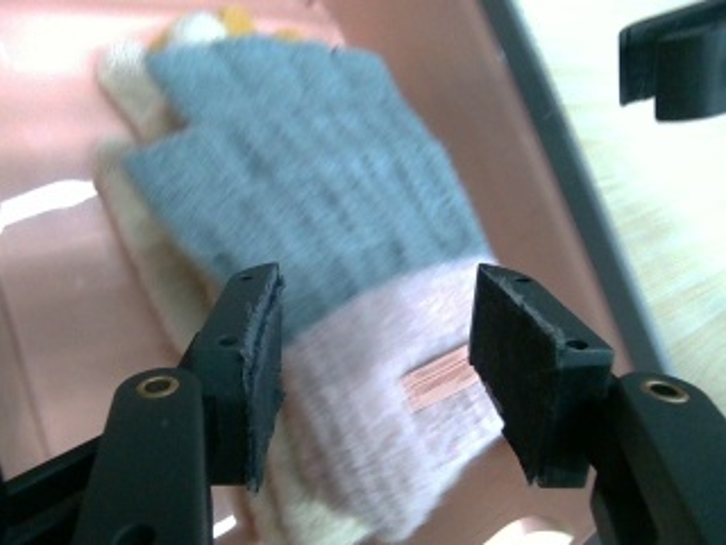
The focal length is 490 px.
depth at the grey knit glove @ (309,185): 6 in
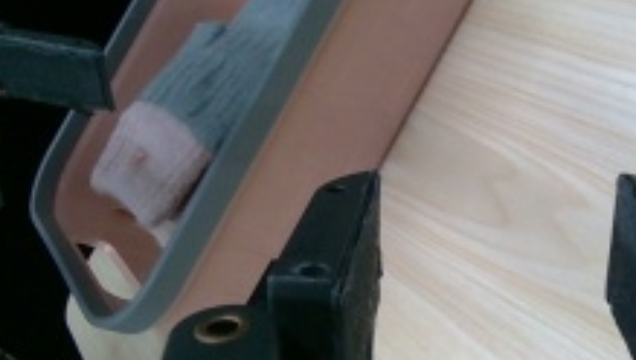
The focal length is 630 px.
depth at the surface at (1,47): 10 in
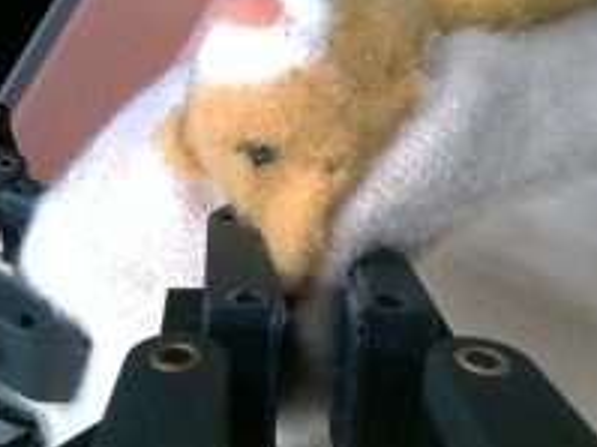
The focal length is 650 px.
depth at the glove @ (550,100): 4 in
